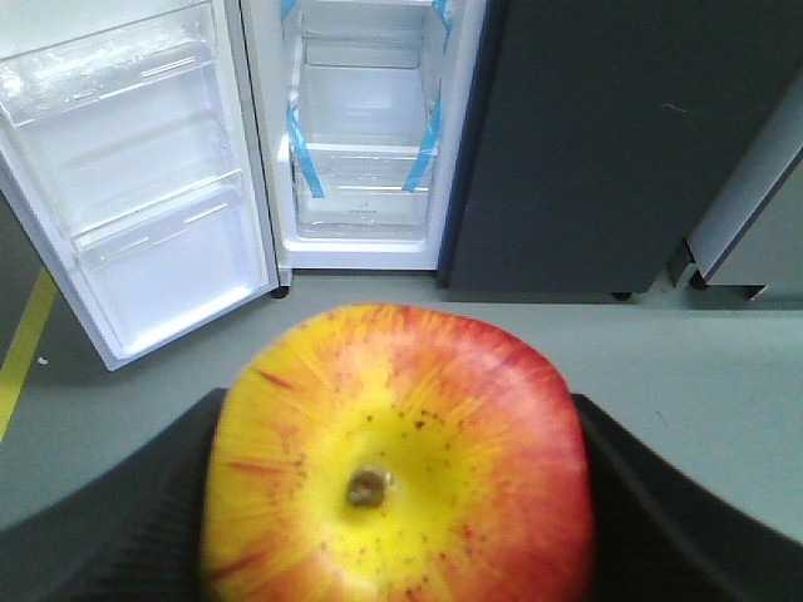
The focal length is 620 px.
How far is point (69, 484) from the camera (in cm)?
112.4
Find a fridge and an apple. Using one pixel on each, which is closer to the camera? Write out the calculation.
Fridge: at (198, 149), depth ≈ 97.8 cm
Apple: at (397, 458), depth ≈ 9.7 cm
Depths: 9.7 < 97.8
Answer: apple
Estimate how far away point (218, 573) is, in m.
0.088
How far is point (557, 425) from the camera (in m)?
0.099
